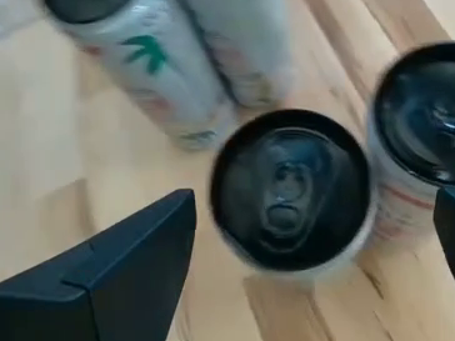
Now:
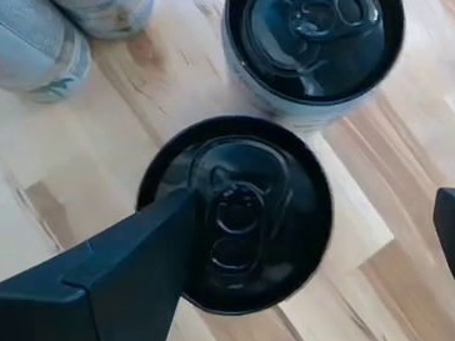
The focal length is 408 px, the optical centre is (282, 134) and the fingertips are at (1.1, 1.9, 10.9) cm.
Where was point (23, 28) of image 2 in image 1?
[193, 83]
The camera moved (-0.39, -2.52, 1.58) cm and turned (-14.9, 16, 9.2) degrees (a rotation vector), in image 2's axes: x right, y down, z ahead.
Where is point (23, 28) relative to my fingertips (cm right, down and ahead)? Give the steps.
Same point in image 1: (193, 83)
Lens distortion: small
Corrected for the turn = (193, 83) rotated by (14.9, -16, -9.2) degrees = (32, -16)
Disparity in y = -16 - 28 = -44 px
Pixels from centre = -16 - 134 = -150 px
Depth = (focal length * move down - pixels from centre * move ahead) / disparity = (408 * (-2.52) - (-150) * 1.58) / (-44) = (-1028.16 - (-237)) / (-44) = -791.16 / (-44) = 18.0 cm
Right of the camera ~ -11.6 cm
Down from the camera ~ -4.8 cm
Offset = (right, down, depth) - fingertips = (-11.6, -4.8, 18.0) - (1.1, 1.9, 10.9) = (-12.7, -6.7, 7.1) cm
Would the fingertips close on that exact spot? no
